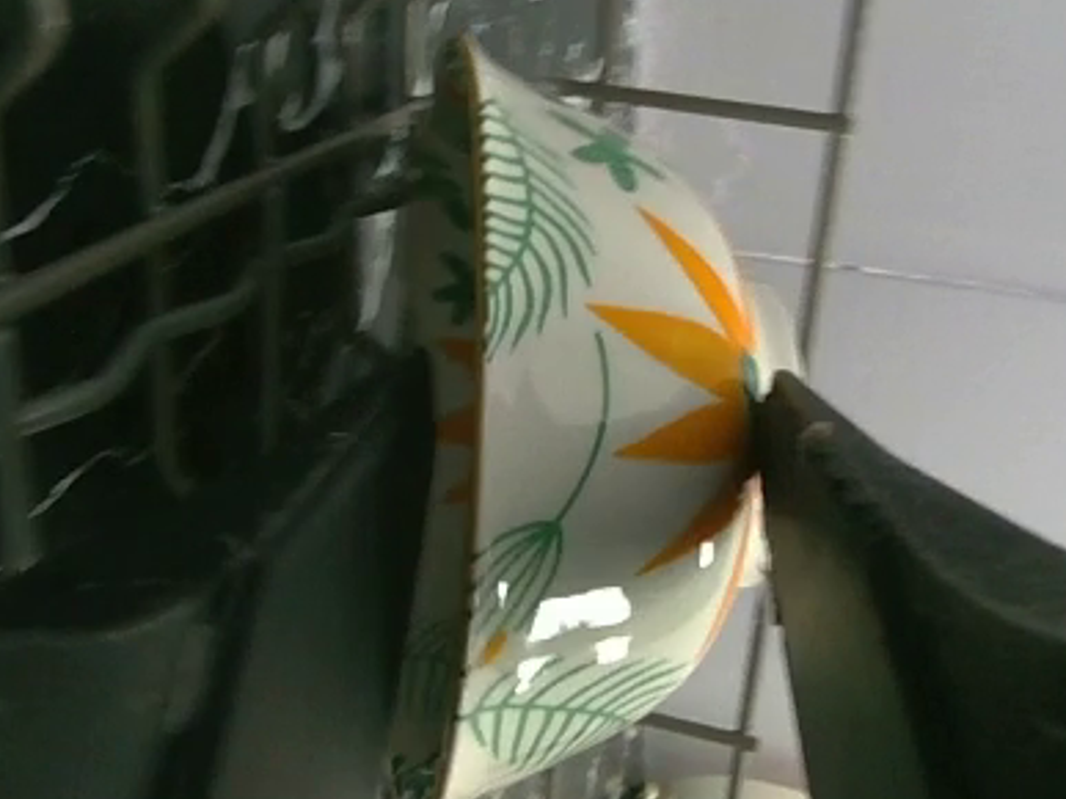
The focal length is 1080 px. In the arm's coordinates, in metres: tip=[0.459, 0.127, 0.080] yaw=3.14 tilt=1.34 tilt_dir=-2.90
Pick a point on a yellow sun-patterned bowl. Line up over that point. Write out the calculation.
Yellow sun-patterned bowl: pixel (596, 329)
Where the gripper would land: (178, 318)
Error right in the picture ≈ -0.009 m (measured in the arm's xy plane; from this camera angle, the point appears right of the landing spot)
Error up in the picture ≈ 0.019 m
Picture right, in the arm's axes = (cos(yaw), sin(yaw)) = (cos(3.14), sin(3.14)) = (-1.000, 0.002)
Picture up, in the arm's axes = (-sin(yaw), cos(yaw)) = (-0.002, -1.000)
Move = error right × picture right + error up × picture up = -0.009 × (-1.000, 0.002) + 0.019 × (-0.002, -1.000) = (0.009, -0.019) m
Goal = tip + move = (0.459, 0.127) + (0.009, -0.019) = (0.468, 0.108) m
Distance to move = √(0.009² + (-0.019)²) = 0.021 m
Lined up before the move (within 0.02 m)? 0.021 ≥ 0.02, so no
